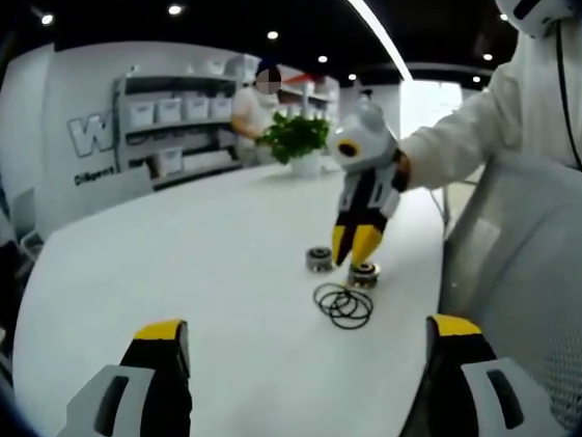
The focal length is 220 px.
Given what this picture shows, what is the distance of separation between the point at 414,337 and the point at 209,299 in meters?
0.239

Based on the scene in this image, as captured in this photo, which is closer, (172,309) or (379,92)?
(172,309)

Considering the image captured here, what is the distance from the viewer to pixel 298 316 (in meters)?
0.221

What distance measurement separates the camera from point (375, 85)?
168.35 inches

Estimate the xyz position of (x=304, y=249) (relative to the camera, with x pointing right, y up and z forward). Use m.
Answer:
(0.022, -0.051, 0.360)

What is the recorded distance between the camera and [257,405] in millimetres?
123

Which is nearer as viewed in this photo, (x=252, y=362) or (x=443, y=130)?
(x=252, y=362)

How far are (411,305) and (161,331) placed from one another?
24.3 centimetres

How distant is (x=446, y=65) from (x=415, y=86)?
1.068 m

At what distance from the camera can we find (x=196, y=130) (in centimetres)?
254.9

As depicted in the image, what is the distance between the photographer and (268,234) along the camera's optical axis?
429 millimetres

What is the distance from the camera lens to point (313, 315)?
220 mm

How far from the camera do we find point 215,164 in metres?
2.594

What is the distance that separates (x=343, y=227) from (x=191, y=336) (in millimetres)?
215

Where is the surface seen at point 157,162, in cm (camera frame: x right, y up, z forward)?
(-145.5, 60.0, 201.8)

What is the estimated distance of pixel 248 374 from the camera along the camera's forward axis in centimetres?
15.2

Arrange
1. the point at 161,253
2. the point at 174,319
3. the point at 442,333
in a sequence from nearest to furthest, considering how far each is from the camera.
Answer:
1. the point at 442,333
2. the point at 174,319
3. the point at 161,253

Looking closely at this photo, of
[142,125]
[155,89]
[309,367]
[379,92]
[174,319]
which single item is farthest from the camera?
[379,92]

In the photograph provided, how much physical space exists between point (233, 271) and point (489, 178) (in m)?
0.446

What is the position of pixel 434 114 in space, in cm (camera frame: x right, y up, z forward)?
(314.0, 232.2, 373.7)

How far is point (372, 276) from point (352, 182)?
0.127 metres

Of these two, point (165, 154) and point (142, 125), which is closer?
point (142, 125)

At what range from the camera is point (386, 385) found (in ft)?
0.420
